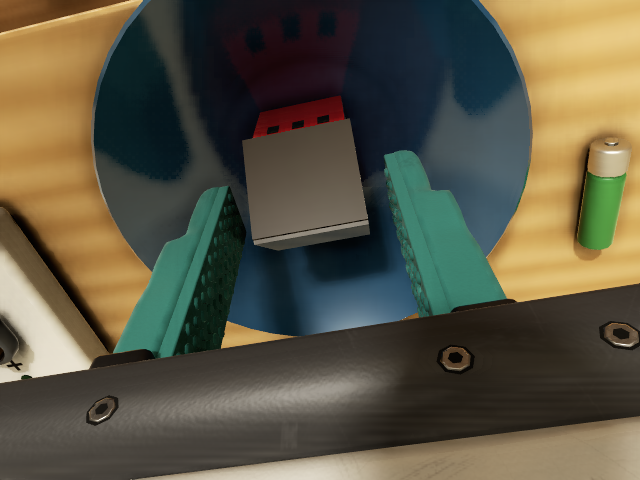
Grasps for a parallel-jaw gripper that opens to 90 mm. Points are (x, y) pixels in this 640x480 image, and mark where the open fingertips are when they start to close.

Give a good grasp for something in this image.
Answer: [[553, 197], [638, 182]]

